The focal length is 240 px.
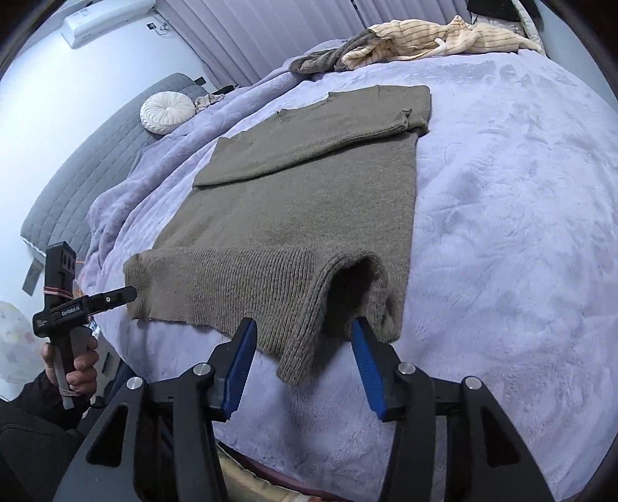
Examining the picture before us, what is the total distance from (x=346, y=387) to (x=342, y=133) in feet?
0.894

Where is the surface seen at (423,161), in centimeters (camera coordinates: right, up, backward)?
(11.7, 10.0, -19.4)

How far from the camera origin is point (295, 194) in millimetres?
244

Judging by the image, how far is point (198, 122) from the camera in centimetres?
107.0

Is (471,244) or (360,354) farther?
(471,244)

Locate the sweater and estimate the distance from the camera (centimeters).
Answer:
(293,200), 23.8 centimeters

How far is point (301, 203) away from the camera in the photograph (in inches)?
8.98

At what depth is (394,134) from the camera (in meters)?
0.223

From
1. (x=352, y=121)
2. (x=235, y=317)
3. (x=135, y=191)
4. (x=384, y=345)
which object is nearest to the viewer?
(x=384, y=345)

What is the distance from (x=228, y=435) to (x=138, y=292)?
0.738 ft

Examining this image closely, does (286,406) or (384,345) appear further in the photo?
(286,406)

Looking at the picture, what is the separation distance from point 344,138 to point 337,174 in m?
0.060

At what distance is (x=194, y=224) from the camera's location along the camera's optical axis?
33.0cm

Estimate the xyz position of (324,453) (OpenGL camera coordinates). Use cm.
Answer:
(1.3, -10.9, -10.5)

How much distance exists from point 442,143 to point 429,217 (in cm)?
12.0

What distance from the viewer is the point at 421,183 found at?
0.587ft

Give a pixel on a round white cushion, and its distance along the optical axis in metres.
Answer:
[168, 112], 1.101 metres

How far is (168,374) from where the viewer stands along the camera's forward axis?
0.204 meters

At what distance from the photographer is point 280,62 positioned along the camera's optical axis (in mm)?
1492
